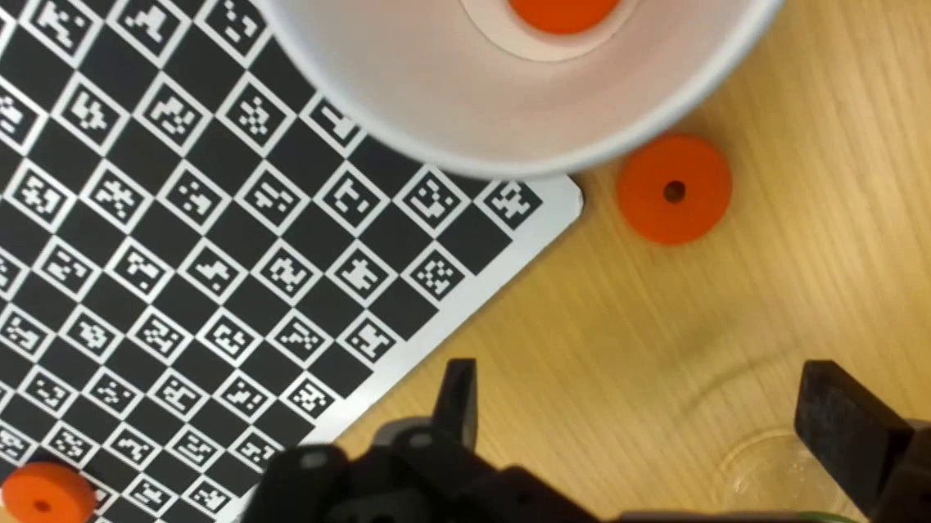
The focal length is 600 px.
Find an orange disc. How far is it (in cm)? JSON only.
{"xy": [654, 196], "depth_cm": 19.8}
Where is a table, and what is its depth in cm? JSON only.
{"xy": [925, 213], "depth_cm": 20.0}
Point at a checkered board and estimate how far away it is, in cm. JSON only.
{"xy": [246, 269], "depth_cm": 22.3}
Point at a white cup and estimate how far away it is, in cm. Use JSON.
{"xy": [524, 122], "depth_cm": 11.8}
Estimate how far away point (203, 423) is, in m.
0.255
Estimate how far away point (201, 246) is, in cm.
22.0
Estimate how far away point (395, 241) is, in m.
0.215
